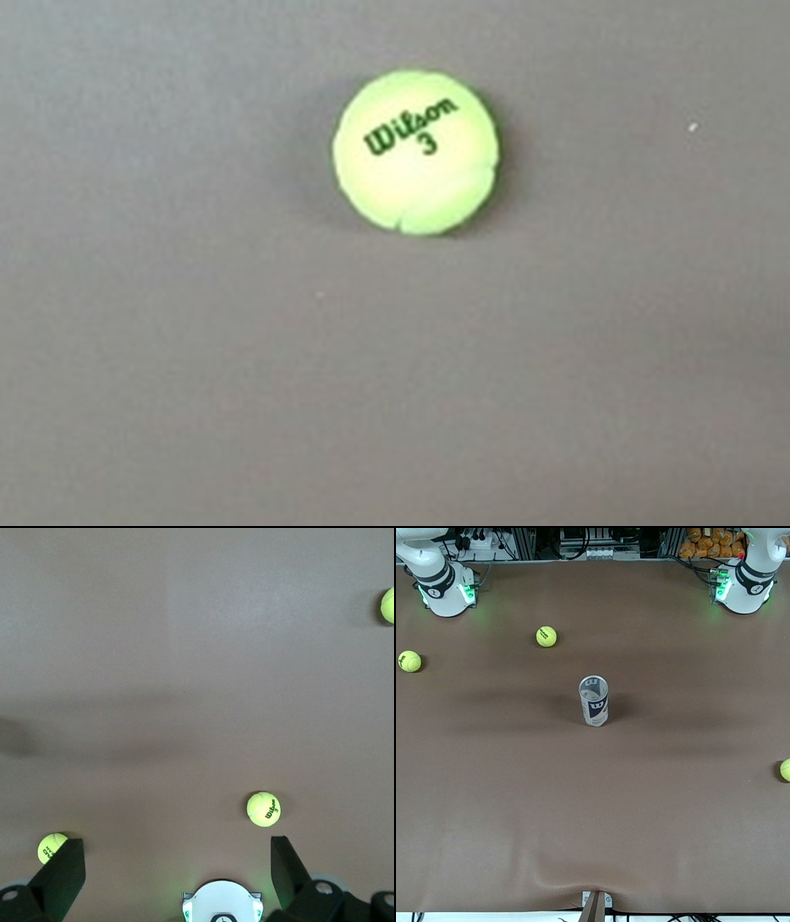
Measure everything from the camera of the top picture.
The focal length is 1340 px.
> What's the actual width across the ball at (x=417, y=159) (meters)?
0.070 meters.
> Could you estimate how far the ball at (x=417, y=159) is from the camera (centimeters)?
54.1 centimeters.
